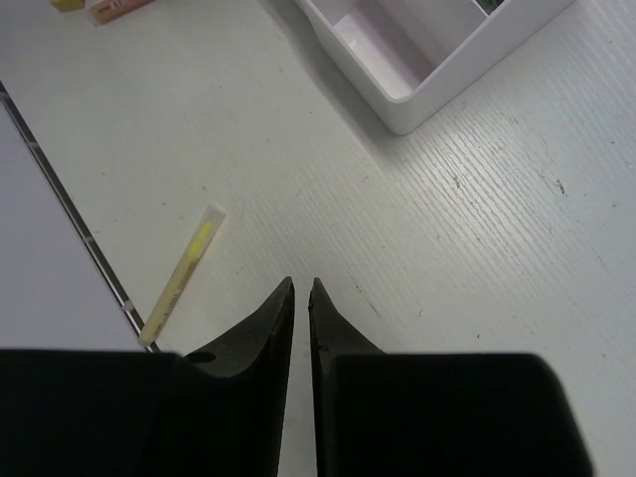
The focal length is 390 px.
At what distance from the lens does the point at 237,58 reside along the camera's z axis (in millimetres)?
280

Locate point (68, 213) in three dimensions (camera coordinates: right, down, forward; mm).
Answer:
(-203, -25, 313)

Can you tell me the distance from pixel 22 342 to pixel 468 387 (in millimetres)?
400

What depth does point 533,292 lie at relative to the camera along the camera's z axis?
240 millimetres

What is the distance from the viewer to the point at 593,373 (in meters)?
0.23

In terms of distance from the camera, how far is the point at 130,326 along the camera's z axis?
0.990 ft

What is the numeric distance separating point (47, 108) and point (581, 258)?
41.0 cm

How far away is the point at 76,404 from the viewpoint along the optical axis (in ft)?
0.10

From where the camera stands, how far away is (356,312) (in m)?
0.26

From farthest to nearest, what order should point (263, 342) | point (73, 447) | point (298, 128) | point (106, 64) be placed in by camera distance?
point (106, 64) → point (298, 128) → point (263, 342) → point (73, 447)

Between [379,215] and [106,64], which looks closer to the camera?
[379,215]

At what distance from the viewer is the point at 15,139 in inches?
12.68

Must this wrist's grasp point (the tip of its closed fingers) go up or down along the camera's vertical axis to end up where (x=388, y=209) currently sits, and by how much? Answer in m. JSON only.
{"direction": "up", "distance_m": 0.040}

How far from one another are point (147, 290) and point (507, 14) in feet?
0.94

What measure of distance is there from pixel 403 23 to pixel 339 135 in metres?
0.08

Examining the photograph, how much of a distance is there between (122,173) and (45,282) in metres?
0.12

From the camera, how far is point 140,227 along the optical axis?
29.9 centimetres

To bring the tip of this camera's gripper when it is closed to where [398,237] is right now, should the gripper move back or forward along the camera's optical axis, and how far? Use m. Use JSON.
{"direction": "forward", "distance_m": 0.108}

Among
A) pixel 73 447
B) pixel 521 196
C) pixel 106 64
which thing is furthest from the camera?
pixel 106 64

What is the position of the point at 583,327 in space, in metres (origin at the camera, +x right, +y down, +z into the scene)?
(0.161, 0.050, 0.234)

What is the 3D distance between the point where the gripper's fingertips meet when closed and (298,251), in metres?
0.12

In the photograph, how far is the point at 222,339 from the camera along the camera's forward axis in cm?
9.0

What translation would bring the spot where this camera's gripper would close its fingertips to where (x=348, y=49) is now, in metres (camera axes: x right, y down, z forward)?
(0.021, -0.114, 0.043)

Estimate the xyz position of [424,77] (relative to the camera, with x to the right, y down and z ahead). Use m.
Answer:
(0.069, -0.108, 0.249)

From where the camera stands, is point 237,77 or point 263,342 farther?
point 237,77

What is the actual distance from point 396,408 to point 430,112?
23.7 centimetres

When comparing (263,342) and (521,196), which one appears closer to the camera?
(263,342)
